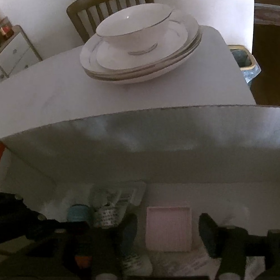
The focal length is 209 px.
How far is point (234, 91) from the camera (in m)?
0.263
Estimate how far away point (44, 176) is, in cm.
21.8
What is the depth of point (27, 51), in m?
0.877
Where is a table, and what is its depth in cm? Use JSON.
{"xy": [32, 101], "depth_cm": 35.2}
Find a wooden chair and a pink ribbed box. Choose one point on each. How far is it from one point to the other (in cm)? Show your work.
Wooden chair: at (108, 1), depth: about 71.7 cm
Pink ribbed box: at (169, 232), depth: about 19.1 cm
Difference across the image: about 90.8 cm
Depth difference = 71.7 - 19.1 = 52.6 cm
Straight-line distance = sqrt(difference across the image^2 + depth difference^2) = sqrt(90.8^2 + 52.6^2) = 104.9 cm
